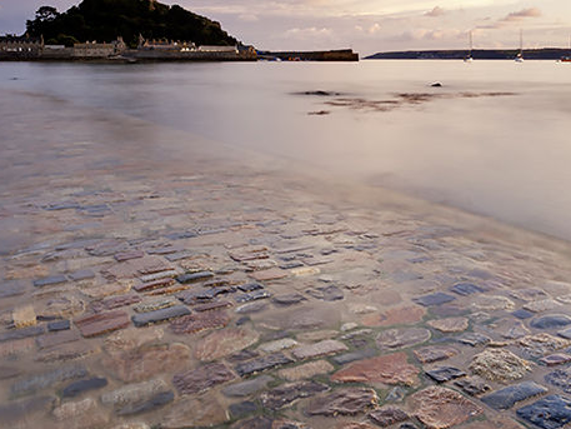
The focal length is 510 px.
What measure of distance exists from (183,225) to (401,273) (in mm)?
2870

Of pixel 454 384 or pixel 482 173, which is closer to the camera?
pixel 454 384

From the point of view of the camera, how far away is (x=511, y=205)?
27.0ft

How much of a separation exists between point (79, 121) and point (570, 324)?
59.1ft

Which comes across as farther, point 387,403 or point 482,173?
point 482,173

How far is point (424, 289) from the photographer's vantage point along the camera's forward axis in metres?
4.59

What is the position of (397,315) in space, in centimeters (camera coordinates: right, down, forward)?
(91, 78, 408)

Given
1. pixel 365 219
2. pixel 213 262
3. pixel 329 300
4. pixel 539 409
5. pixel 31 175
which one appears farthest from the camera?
pixel 31 175

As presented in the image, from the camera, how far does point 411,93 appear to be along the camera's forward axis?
38.0 m

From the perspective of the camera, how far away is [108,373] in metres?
3.42

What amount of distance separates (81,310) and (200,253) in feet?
4.89

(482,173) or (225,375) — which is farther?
(482,173)

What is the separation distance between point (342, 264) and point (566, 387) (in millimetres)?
2435

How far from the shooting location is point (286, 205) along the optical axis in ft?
25.2

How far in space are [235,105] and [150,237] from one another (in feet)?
74.2

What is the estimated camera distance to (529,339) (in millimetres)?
3684

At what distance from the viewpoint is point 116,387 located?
327cm

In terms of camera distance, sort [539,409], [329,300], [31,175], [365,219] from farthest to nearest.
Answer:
[31,175] > [365,219] > [329,300] > [539,409]

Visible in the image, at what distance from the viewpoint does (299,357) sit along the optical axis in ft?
11.5

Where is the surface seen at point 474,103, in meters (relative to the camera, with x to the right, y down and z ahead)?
(11.11, -6.55, 28.47)

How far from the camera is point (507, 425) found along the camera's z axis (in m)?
2.77

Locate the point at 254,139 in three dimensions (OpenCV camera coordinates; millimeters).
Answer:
(-901, -2366, 15601)

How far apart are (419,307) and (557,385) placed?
128 cm
